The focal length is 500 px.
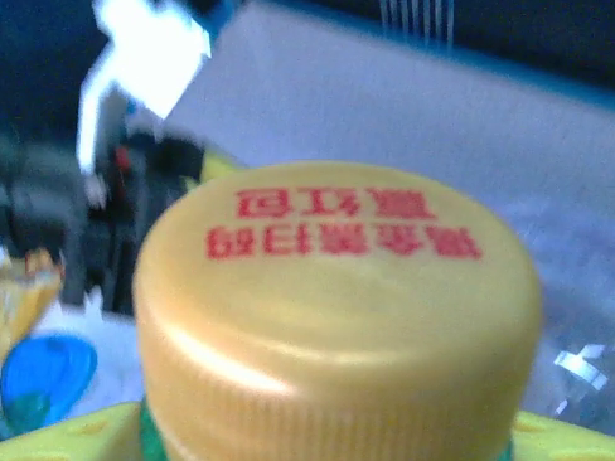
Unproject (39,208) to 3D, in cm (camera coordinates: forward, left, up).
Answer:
(21.2, 11.7, 1.0)

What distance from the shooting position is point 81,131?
0.21 metres

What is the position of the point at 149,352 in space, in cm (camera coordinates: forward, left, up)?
(5.3, 1.7, -1.3)

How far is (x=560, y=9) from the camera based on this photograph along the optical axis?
1.827 ft

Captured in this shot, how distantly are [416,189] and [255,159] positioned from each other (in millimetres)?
623

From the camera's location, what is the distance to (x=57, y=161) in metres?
0.22

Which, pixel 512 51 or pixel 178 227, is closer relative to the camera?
pixel 178 227

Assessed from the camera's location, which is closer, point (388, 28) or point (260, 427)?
point (260, 427)

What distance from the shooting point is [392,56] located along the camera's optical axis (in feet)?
2.34

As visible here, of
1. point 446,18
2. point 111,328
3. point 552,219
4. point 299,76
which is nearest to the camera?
point 552,219

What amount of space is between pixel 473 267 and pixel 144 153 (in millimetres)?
197

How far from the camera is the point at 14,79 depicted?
0.70m

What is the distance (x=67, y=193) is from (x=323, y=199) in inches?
7.18

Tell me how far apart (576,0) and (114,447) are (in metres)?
0.63

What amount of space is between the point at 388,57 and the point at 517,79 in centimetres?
18.0

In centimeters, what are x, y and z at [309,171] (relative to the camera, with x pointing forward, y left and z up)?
(7.3, 0.0, 0.9)

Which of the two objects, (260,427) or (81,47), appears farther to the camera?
(81,47)

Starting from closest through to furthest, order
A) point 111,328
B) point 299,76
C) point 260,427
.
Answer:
point 260,427, point 111,328, point 299,76

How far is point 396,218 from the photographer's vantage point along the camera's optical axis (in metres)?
0.06

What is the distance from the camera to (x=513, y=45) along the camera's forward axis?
0.63 m

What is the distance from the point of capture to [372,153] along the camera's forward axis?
0.63m

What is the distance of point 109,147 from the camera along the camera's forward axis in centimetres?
22.3
